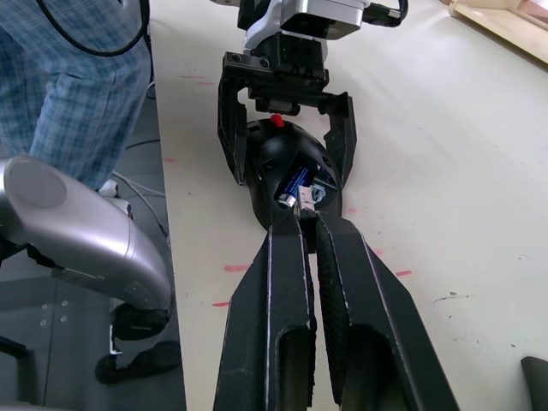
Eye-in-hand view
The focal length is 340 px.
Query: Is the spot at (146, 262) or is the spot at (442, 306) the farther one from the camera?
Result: The spot at (146, 262).
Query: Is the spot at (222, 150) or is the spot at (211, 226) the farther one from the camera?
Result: The spot at (222, 150).
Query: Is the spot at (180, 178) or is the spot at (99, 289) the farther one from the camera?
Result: The spot at (99, 289).
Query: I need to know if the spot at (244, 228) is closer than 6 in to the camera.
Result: No.
